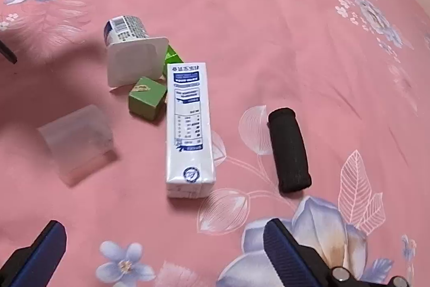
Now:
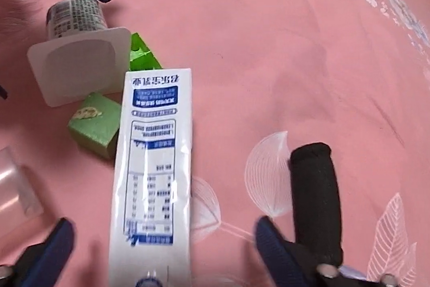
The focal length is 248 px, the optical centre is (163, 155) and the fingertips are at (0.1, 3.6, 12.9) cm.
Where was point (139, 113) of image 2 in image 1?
[178, 85]
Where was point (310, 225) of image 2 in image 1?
[283, 157]
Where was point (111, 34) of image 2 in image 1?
[155, 40]
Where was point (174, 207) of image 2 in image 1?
[202, 130]
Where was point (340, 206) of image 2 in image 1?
[304, 148]
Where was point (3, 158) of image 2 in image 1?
[92, 108]
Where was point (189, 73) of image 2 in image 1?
[204, 65]
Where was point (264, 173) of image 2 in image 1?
[251, 128]
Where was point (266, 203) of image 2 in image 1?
[255, 146]
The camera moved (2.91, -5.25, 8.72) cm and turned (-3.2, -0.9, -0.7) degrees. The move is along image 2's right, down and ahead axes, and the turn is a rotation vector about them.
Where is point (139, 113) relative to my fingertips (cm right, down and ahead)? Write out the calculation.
Same point in image 1: (178, 85)
Lens distortion: small
With the camera's turn undone = (178, 85) rotated by (3.2, 0.9, 0.7) degrees = (183, 70)
Shift in x = 183 − 139 = 44 px
Pixels from centre = 183 − 163 = 20 px
Depth = (focal length × move right − pixels from centre × move ahead) ÷ shift = (248 × 2.91 − 20 × 8.72) ÷ 44 = (721.68 − 174.4) ÷ 44 = 547.28 ÷ 44 = 12.4 cm
Right of the camera = (x − centre x) × depth ÷ focal length = (139 − 163) × 12.4 ÷ 248 = -1.2 cm
Down from the camera = (y − centre y) × depth ÷ focal length = (113 − 155) × 12.4 ÷ 248 = -2.1 cm
Offset = (right, down, depth) − fingertips = (-1.2, -2.1, 12.4) − (0.1, 3.6, 12.9) = (-1.3, -5.7, -0.5) cm
Between the fingers? no
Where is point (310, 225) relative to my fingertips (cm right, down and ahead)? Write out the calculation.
Same point in image 1: (283, 157)
Lens distortion: too large to triangulate
Depth ≈ 13.1 cm
Right of the camera ≈ 9.2 cm
Down from the camera ≈ 4.4 cm
Offset = (right, down, depth) − fingertips = (9.2, 4.4, 13.1) − (0.1, 3.6, 12.9) = (9.1, 0.8, 0.2) cm
Between the fingers? no
